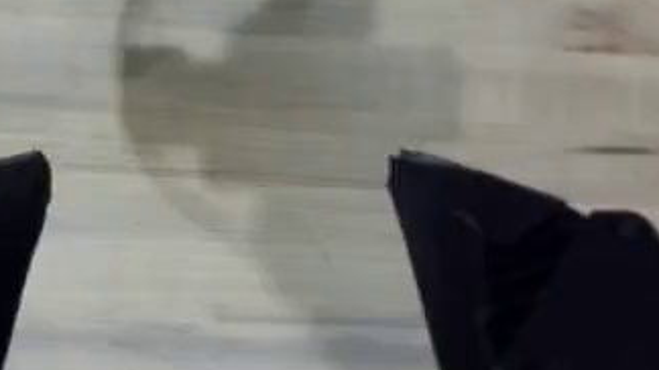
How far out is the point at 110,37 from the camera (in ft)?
1.35

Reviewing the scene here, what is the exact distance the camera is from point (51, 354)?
451mm

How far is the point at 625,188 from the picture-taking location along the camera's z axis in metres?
0.49

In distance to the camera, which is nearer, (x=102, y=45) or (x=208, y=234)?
(x=102, y=45)

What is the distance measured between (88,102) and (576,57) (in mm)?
291

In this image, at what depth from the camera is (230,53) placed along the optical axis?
42.8 cm

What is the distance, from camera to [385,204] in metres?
0.47

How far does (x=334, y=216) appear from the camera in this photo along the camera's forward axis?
0.46 meters

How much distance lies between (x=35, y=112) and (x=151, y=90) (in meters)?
0.07

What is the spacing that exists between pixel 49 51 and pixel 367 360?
273 millimetres

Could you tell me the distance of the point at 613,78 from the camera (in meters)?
0.47

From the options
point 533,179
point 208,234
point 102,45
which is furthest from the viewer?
point 533,179

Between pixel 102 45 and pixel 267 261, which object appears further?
pixel 267 261

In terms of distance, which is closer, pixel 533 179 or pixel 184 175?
pixel 184 175

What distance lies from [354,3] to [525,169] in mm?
147

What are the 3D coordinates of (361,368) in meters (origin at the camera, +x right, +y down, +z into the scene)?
(0.018, 0.115, 0.489)

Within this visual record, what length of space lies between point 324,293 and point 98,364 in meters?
0.15

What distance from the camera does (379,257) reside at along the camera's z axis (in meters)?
0.47

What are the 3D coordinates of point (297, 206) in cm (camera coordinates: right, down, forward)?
(-2.0, 1.3, 45.7)

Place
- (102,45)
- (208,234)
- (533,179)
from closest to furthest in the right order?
(102,45) < (208,234) < (533,179)

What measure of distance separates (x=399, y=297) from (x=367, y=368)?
50 mm

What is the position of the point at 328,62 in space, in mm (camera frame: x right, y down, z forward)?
(-1, -73, 440)

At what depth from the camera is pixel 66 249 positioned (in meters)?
0.44
